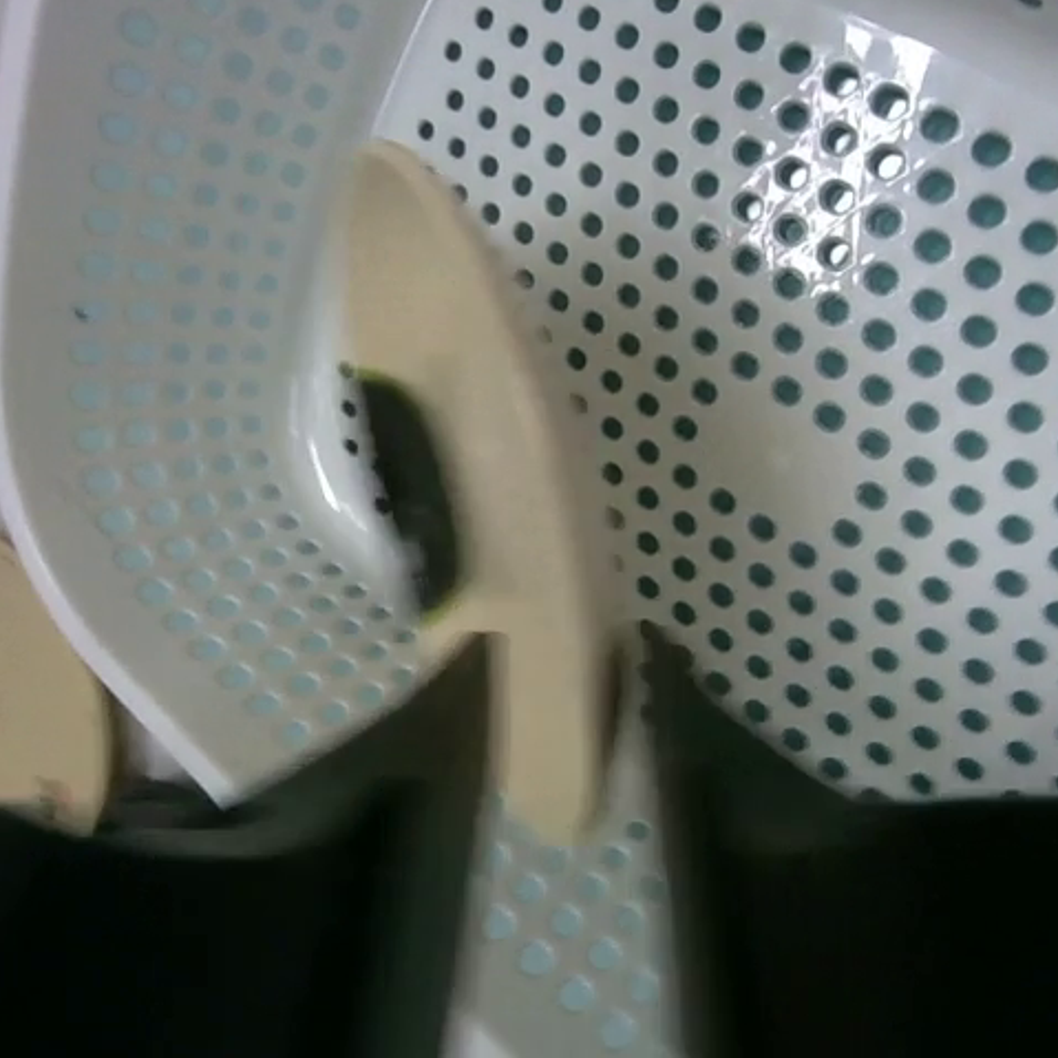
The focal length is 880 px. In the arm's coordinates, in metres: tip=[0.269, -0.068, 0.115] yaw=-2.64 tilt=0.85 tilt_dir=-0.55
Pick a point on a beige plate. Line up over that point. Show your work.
Beige plate: at (14, 705)
Where the gripper would land: (744, 561)
Error right in the picture ≈ -0.361 m
Error up in the picture ≈ -0.100 m
Picture right, in the arm's axes = (cos(yaw), sin(yaw)) = (cos(-2.64), sin(-2.64)) = (-0.877, -0.481)
Picture up, in the arm's axes = (-sin(yaw), cos(yaw)) = (0.481, -0.877)
Move = error right · picture right + error up · picture up = -0.361 · (-0.877, -0.481) + (-0.100) · (0.481, -0.877) = (0.268, 0.261) m
Goal = tip + move = (0.269, -0.068) + (0.268, 0.261) = (0.537, 0.193) m
Distance to move = √(0.268² + 0.261²) = 0.374 m
Lined up before the move (within 0.02 m)? 0.374 ≥ 0.02, so no
